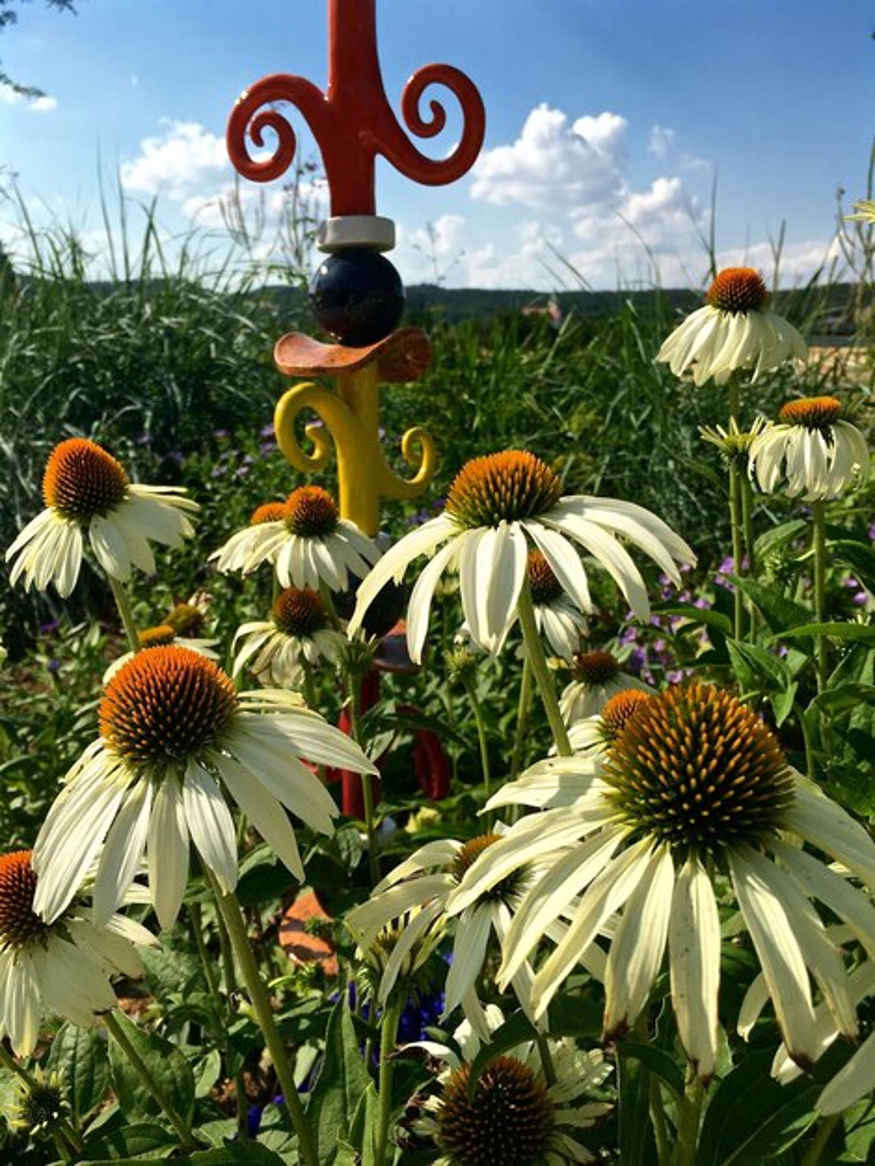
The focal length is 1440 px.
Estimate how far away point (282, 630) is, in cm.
97.4
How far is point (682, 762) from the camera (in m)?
0.54
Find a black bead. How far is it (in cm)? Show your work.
Pixel: (356, 297)
Edges: (337, 252), (375, 341)
Size in the image = sqrt((375 - 337)^2 + (341 - 252)^2) = 97 px
True size: about 7.0 cm
Distance = focal length * true size / size in the image = 1440 * 7.0 / 97 = 103.9 cm
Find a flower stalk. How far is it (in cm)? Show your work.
Pixel: (820, 587)
Edges: (818, 501), (821, 691)
Size in the image = sqrt((821 - 818)^2 + (691 - 501)^2) = 190 px
True size: about 11.0 cm
Distance = focal length * true size / size in the image = 1440 * 11.0 / 190 = 83.4 cm
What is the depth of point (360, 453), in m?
1.06
